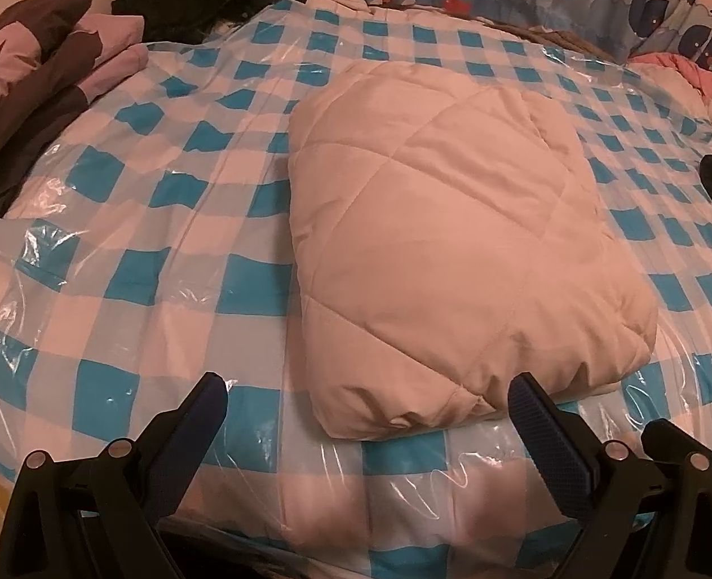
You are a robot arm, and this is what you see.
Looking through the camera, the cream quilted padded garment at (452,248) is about 16 cm away.
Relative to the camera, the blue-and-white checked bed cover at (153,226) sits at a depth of 30 cm.
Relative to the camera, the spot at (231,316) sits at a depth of 26 cm.
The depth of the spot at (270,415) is 22 cm.
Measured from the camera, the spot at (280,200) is 35 cm away.
